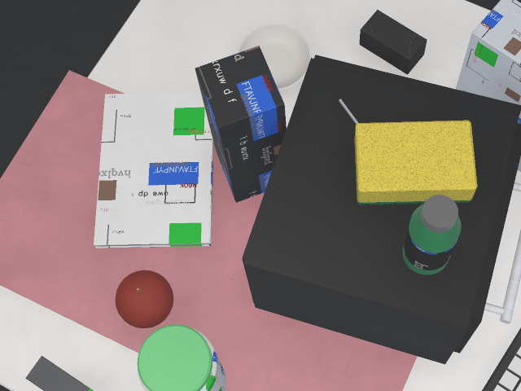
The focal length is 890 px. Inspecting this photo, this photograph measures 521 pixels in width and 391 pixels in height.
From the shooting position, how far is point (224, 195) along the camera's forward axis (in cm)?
107.0

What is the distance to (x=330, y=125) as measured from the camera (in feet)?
3.001

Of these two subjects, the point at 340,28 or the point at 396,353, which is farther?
the point at 340,28

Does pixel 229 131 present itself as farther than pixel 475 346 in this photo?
No

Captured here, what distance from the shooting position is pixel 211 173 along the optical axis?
1.070 m

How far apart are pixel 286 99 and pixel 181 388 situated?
41.4 centimetres

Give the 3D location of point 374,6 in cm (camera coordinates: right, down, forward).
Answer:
(14.8, -24.7, 116.1)

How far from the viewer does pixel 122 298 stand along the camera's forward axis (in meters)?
0.972

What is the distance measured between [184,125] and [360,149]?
306 mm

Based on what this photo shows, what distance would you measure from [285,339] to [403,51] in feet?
1.242

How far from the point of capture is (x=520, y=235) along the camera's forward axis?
0.940 m

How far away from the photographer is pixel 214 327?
100.9 cm

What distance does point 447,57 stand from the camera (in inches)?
44.32

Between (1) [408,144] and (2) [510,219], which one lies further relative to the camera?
(2) [510,219]

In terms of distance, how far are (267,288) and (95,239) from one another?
24.1 centimetres

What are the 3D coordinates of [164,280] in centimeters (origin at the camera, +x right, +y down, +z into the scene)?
(-10.6, 9.5, 99.0)

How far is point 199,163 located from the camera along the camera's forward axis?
1075mm

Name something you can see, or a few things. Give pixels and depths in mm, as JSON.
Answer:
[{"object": "bowl", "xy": [281, 52], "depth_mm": 1139}, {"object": "book", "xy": [155, 172], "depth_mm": 1075}]
